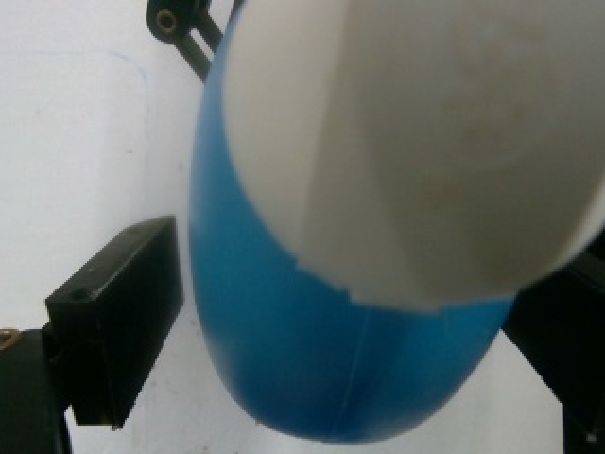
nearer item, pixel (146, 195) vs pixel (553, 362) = pixel (553, 362)
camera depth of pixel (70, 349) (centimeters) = 6.8
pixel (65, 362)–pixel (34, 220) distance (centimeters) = 27.1
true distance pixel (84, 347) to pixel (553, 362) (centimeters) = 8.9
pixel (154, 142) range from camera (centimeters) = 29.6
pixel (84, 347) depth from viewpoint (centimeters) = 6.8
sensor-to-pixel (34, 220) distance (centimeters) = 29.0
